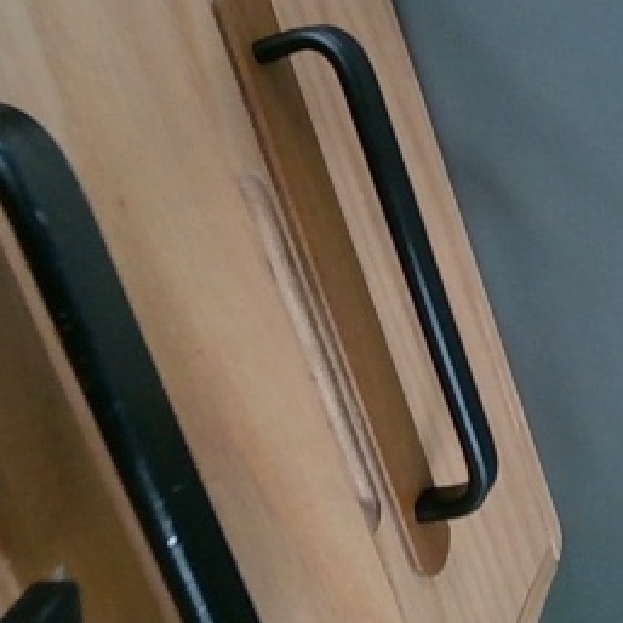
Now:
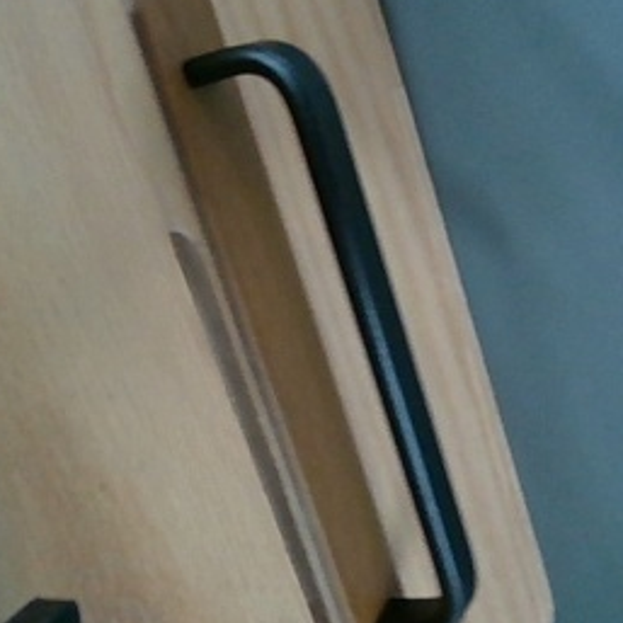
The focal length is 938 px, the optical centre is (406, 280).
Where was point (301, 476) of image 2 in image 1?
[350, 378]
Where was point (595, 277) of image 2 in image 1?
[588, 231]
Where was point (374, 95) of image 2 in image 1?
[394, 80]
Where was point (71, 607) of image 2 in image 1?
on the gripper
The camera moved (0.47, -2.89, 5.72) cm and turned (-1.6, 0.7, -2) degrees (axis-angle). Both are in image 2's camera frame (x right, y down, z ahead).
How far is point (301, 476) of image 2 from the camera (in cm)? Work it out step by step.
Same point in image 1: (350, 378)
Lens distortion: small
With the camera's turn undone = (350, 378) rotated by (1.6, -0.7, 2) degrees = (336, 349)
Disparity in y = 349 − 476 = -127 px
Pixels from centre = 349 − 280 = 69 px
Depth = (focal length × move down − pixels from centre × move ahead) ÷ disparity = (938 × (-2.89) − 69 × 5.72) ÷ (-127) = (-2710.82 − 394.68) ÷ (-127) = -3105.5 ÷ (-127) = 24.5 cm
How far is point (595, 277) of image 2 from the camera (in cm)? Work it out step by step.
Same point in image 1: (588, 231)
Lens distortion: small
With the camera's turn undone = (588, 231) rotated by (1.6, -0.7, 2) degrees = (578, 211)
Disparity in y = 211 − 277 = -66 px
Pixels from centre = 211 − 280 = -69 px
Depth = (focal length × move down − pixels from centre × move ahead) ÷ disparity = (938 × (-2.89) − (-69) × 5.72) ÷ (-66) = (-2710.82 − (-394.68)) ÷ (-66) = -2316.14 ÷ (-66) = 35.1 cm
